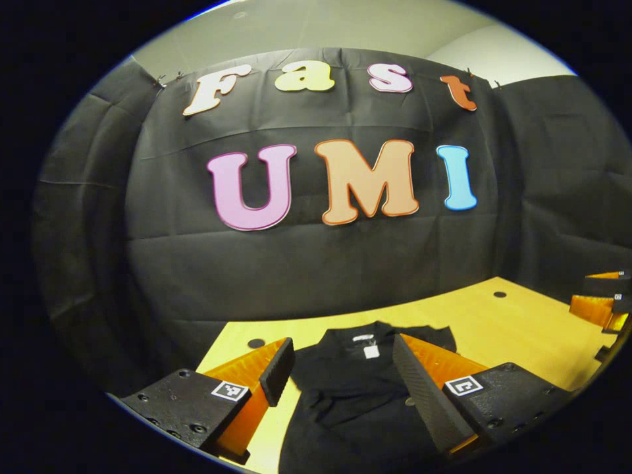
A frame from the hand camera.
Give me the difference in range between point x=500, y=268 and point x=328, y=370, the first being farther. (in cm) Reply in plain English.
Answer: Roughly 27.9 centimeters farther from the camera.
Tell me how far into the scene point x=197, y=283 sits, measured from the camera. (in cm) Reply in plain English.
Answer: 62.4 centimeters, roughly.
Is point x=452, y=342 nearer to the point the photo was taken from than point x=259, y=286?
Answer: Yep.
Distance of point x=410, y=259 relative to point x=197, y=283, in cm? Reply in plain English.
Answer: Roughly 74.1 centimeters.
How far from the camera would you say point x=410, y=259 is, in cm? Reply in plain English.
Answer: Its depth is about 64.9 centimeters.
I'd like the distance from the camera to point x=384, y=300. (in cm) Reply in plain English.
Answer: About 65.7 centimeters.
